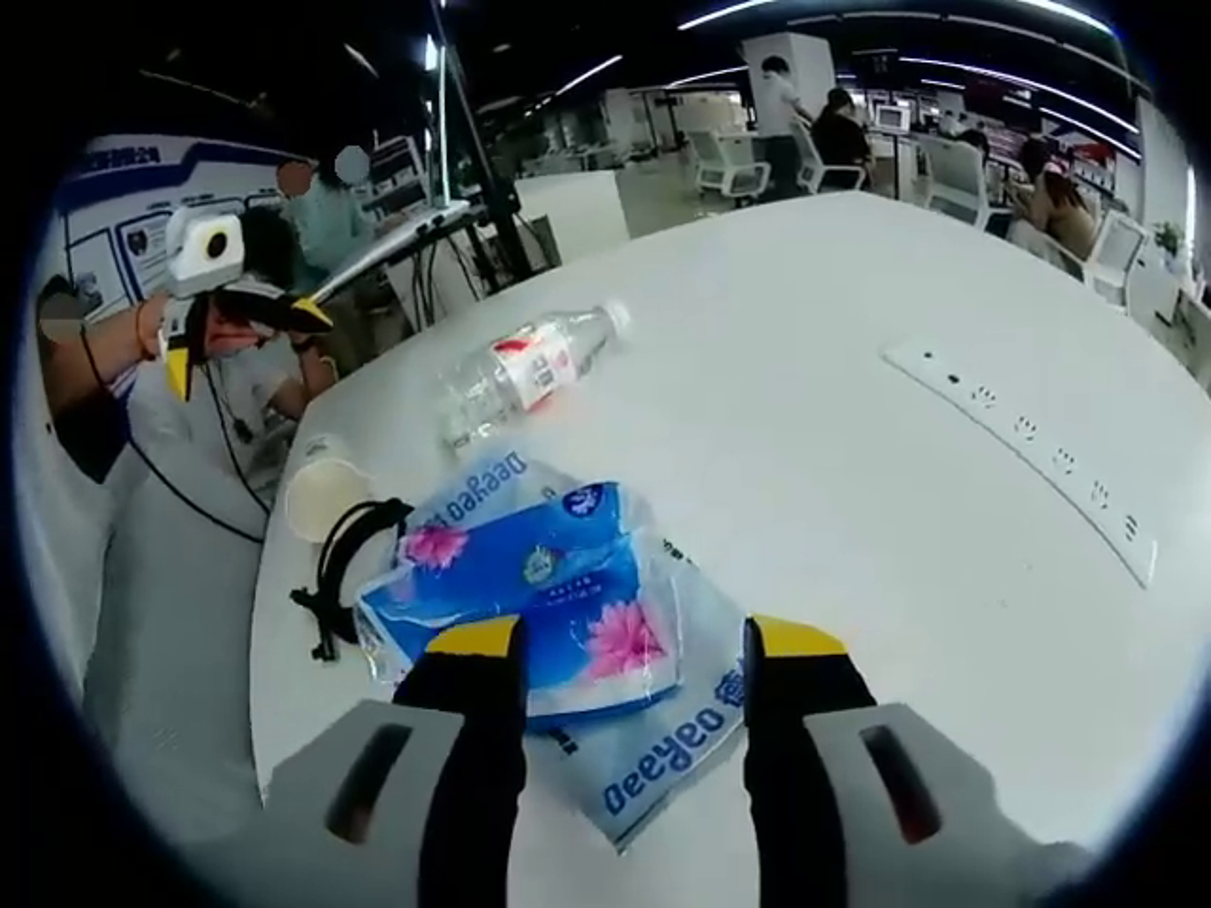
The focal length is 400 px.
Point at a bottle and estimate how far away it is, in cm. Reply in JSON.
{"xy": [502, 379], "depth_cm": 27.1}
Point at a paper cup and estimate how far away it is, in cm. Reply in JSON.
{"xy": [326, 487], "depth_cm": 23.0}
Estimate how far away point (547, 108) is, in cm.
374.3
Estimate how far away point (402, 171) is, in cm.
344.9
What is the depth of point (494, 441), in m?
0.287
